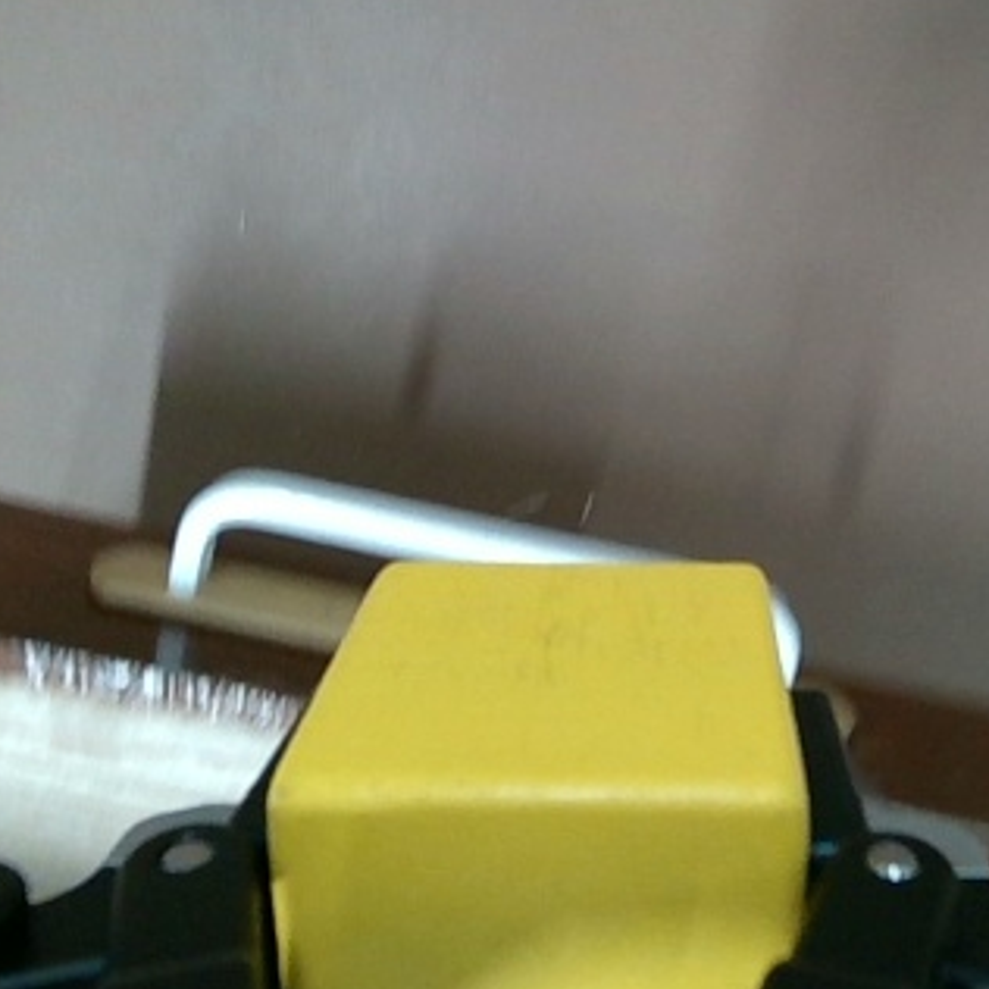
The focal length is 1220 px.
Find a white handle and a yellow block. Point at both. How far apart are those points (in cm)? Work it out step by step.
White handle: pixel (286, 505), depth ≈ 32.0 cm
Yellow block: pixel (543, 818), depth ≈ 11.7 cm
Difference across the image ≈ 8.7 cm
Depth difference = 32.0 - 11.7 = 20.3 cm
Straight-line distance = sqrt(difference across the image^2 + depth difference^2) = sqrt(8.7^2 + 20.3^2) = 22.1 cm
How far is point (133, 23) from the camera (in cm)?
43.4
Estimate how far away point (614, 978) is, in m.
0.122
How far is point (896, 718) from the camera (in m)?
0.367
